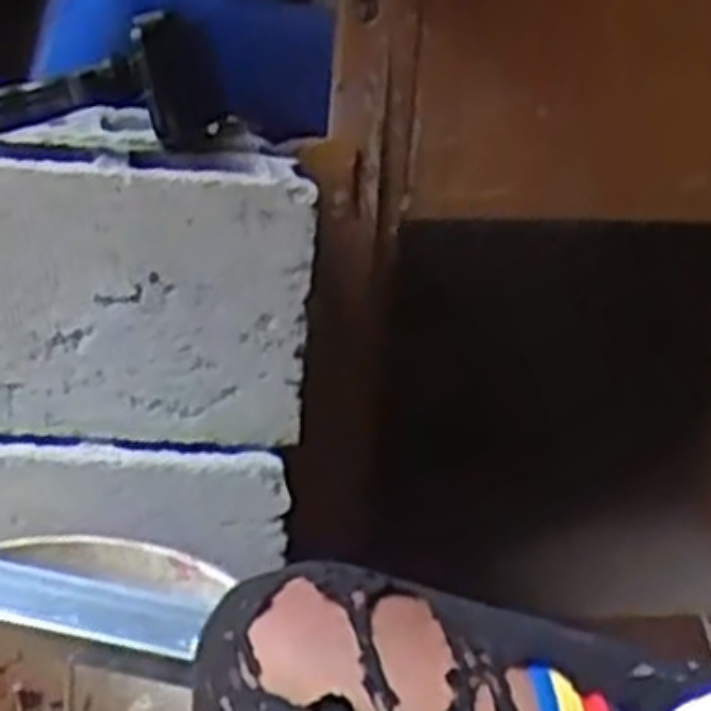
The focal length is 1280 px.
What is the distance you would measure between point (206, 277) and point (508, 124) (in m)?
0.38

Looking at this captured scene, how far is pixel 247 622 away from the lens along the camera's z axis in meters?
0.50

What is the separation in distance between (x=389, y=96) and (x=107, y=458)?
406 millimetres

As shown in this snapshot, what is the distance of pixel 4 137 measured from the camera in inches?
35.13

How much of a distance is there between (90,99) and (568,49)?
1.497 feet

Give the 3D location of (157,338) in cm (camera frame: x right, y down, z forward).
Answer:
(-13.8, -1.2, 88.7)

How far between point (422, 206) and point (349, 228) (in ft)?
0.22

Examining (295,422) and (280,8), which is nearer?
(295,422)

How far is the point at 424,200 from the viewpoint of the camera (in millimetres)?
1126

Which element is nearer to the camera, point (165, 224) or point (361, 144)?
point (165, 224)

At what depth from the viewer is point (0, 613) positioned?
770 mm

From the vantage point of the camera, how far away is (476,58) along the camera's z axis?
110.1cm

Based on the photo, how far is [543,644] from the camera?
1.587ft

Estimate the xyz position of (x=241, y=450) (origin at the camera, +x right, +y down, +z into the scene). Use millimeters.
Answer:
(-82, 68, 923)

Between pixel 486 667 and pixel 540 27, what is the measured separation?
75.6 centimetres

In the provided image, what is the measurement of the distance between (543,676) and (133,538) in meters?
0.49

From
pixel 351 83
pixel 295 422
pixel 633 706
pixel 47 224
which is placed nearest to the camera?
pixel 633 706

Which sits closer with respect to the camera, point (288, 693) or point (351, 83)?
point (288, 693)

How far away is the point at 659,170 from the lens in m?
1.15

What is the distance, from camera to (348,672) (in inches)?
18.48

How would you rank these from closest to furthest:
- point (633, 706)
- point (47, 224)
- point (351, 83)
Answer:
1. point (633, 706)
2. point (47, 224)
3. point (351, 83)

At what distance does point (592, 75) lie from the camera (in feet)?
3.70

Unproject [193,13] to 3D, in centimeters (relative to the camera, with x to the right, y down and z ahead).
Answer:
(-13.2, -28.0, 103.0)
